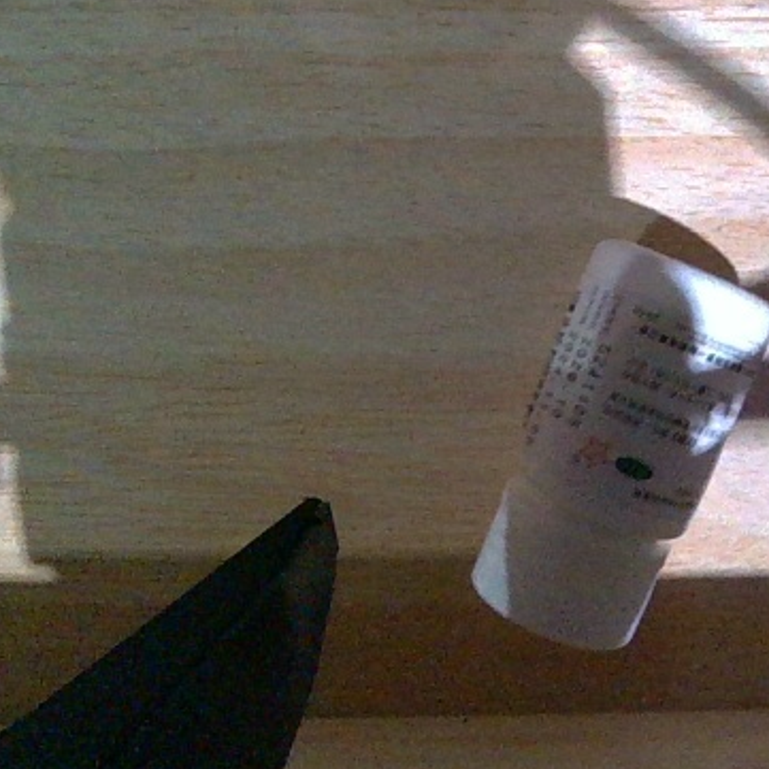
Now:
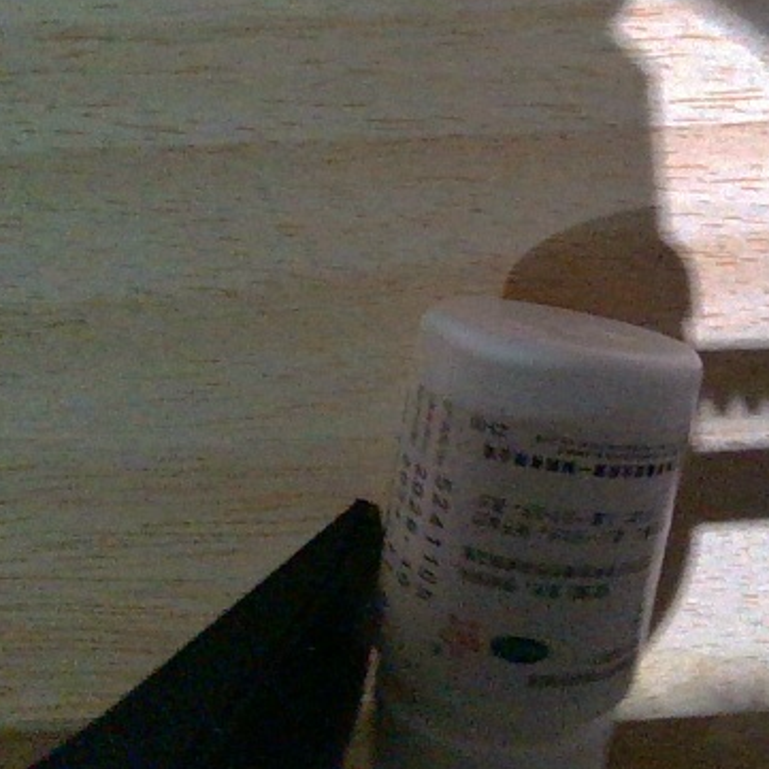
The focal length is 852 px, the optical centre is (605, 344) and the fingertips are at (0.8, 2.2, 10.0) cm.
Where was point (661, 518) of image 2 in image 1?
[736, 403]
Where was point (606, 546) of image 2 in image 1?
[702, 411]
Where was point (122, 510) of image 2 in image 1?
[325, 397]
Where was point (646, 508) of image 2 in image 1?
[732, 391]
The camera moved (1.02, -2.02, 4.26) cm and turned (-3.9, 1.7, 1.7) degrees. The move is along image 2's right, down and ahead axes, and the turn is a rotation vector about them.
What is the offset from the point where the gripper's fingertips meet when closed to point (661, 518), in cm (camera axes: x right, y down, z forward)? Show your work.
In image 1: (736, 403)
Lens distortion: small
Corrected for the turn = (736, 403) rotated by (3.9, -1.7, -1.7) degrees = (711, 341)
Shift in y = 341 - 518 = -177 px
Pixels from centre = 341 - 344 = -3 px
Depth = (focal length × move down - pixels from centre × move ahead) / shift = (852 × (-2.02) - (-3) × 4.26) / (-177) = (-1721.04 - (-12.78)) / (-177) = -1708.26 / (-177) = 9.7 cm
Right of the camera = (x - centre x) × depth / focal length = (661 - 605) × 9.7 / 852 = 0.6 cm
Down from the camera = (y - centre y) × depth / focal length = (518 - 344) × 9.7 / 852 = 2.0 cm
Offset = (right, down, depth) - fingertips = (0.6, 2.0, 9.7) - (0.8, 2.2, 10.0) = (-0.2, -0.2, -0.3) cm
Between the fingers? yes
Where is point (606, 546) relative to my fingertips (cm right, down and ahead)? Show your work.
In image 1: (702, 411)
Lens distortion: small
Corrected for the turn = (702, 411) rotated by (3.9, -1.7, -1.7) degrees = (677, 350)
Shift in y = 350 - 546 = -196 px
Pixels from centre = 350 - 344 = 6 px
Depth = (focal length × move down - pixels from centre × move ahead) / shift = (852 × (-2.02) - 6 × 4.26) / (-196) = (-1721.04 - 25.56) / (-196) = -1746.6 / (-196) = 8.9 cm
Right of the camera = (x - centre x) × depth / focal length = (606 - 605) × 8.9 / 852 = 0.0 cm
Down from the camera = (y - centre y) × depth / focal length = (546 - 344) × 8.9 / 852 = 2.1 cm
Offset = (right, down, depth) - fingertips = (0.0, 2.1, 8.9) - (0.8, 2.2, 10.0) = (-0.8, -0.1, -1.1) cm
Between the fingers? yes
